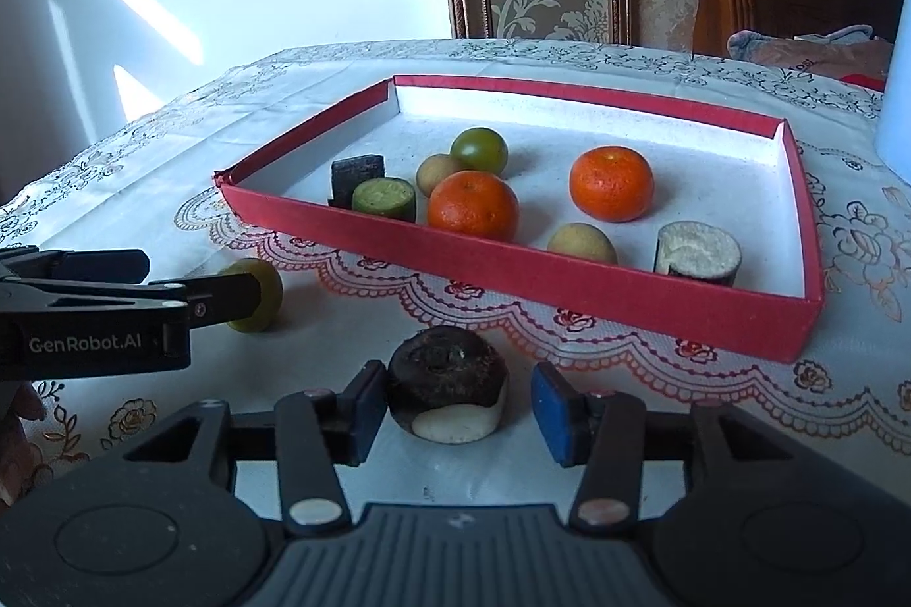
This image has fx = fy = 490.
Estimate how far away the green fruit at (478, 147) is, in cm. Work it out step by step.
Physical span: about 3.4 cm
Opposite edges: (453, 142), (508, 155)
Apparent span = sqrt((508 - 453)^2 + (155 - 142)^2) = 57 px
Depth = focal length * physical span / apparent span = 490 * 3.4 / 57 = 29.2 cm
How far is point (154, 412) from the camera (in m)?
0.171
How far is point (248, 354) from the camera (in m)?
0.198
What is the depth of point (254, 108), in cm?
50.7
